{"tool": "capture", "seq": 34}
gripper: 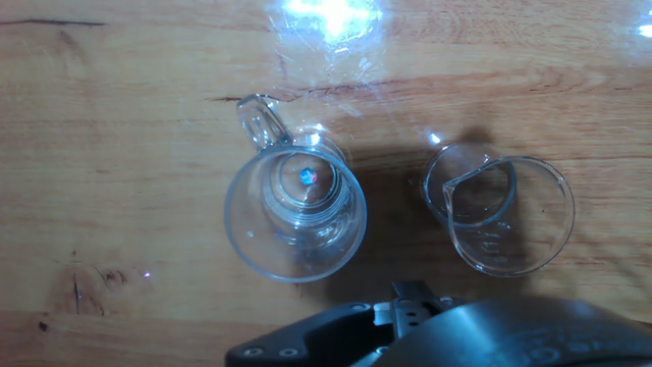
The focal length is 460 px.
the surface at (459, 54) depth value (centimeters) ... 39
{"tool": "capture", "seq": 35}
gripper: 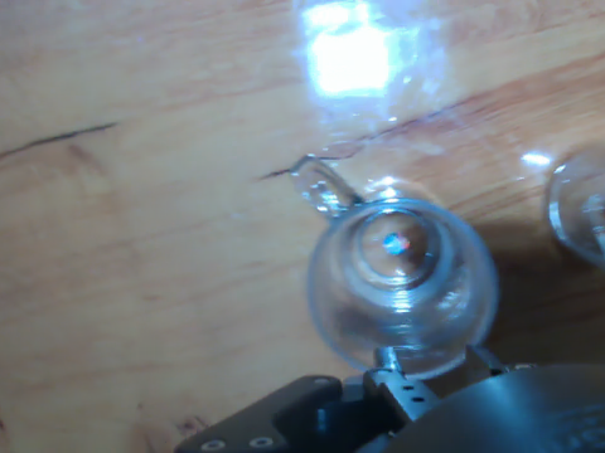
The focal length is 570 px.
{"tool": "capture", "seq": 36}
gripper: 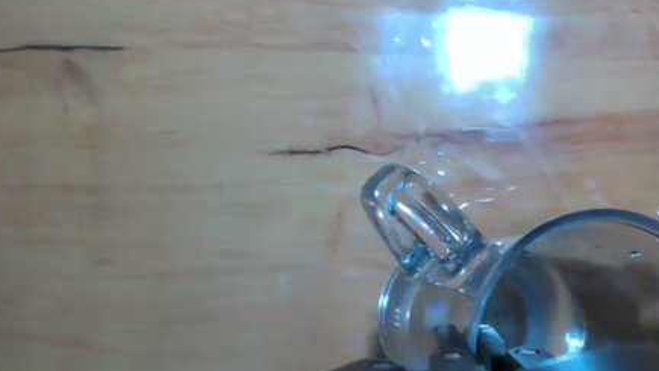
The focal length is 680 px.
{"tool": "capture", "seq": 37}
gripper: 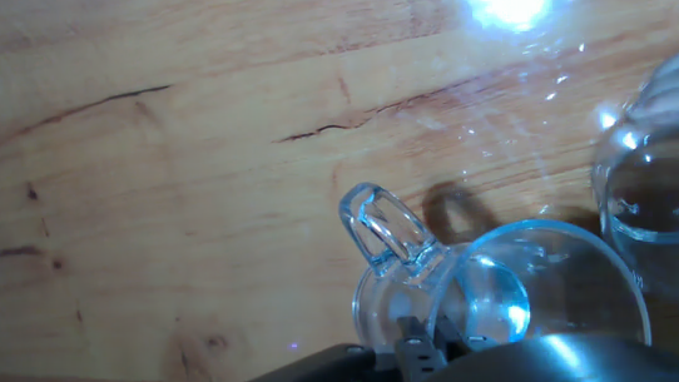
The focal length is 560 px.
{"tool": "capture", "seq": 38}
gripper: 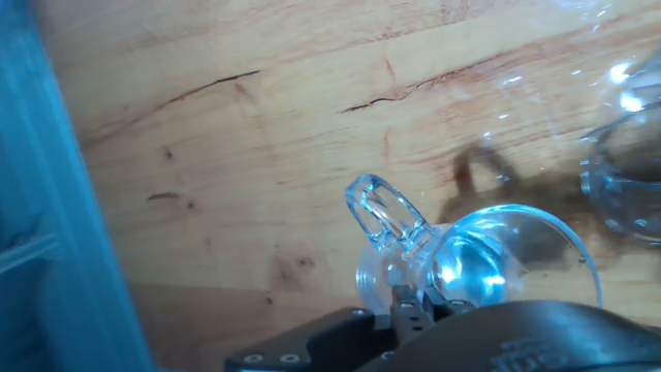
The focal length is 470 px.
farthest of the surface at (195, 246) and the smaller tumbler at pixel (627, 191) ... surface at (195, 246)
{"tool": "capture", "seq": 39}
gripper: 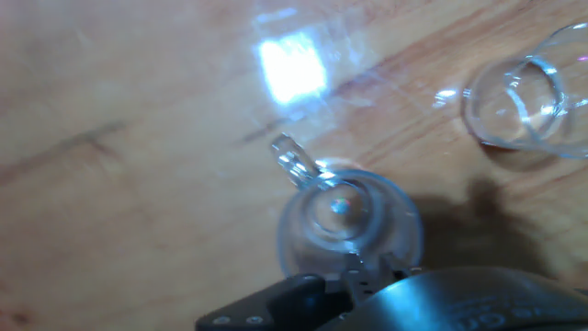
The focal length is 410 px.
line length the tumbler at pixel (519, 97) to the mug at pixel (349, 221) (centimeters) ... 19
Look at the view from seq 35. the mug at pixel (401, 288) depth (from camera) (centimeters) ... 39
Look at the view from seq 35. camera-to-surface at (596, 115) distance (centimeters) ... 37
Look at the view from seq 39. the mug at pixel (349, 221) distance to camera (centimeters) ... 39
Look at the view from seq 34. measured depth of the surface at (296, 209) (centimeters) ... 41
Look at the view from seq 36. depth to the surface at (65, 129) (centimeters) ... 42
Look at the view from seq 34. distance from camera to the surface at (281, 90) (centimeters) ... 40
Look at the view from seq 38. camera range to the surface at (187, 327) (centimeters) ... 60
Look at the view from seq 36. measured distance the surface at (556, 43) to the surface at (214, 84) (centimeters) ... 19
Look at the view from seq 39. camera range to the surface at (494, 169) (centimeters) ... 38
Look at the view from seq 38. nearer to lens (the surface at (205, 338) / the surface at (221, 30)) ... surface at (221, 30)
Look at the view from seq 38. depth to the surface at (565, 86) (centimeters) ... 38
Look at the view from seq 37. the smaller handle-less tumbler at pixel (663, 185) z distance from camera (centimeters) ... 36
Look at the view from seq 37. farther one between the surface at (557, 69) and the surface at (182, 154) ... surface at (182, 154)
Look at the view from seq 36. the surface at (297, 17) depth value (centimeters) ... 39
